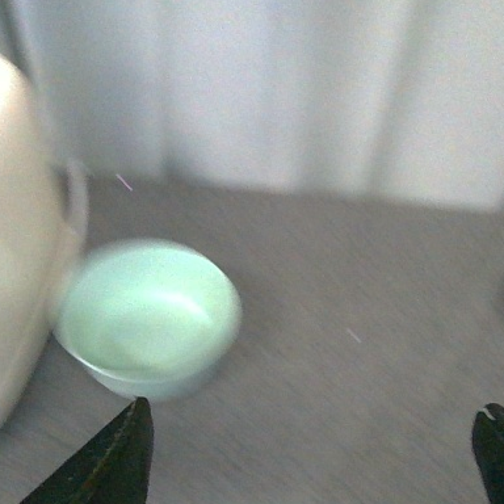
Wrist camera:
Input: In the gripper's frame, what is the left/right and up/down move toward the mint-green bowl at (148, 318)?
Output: 9.6 cm to the left and 14.2 cm down
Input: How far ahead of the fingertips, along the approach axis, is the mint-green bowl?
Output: 27.6 cm
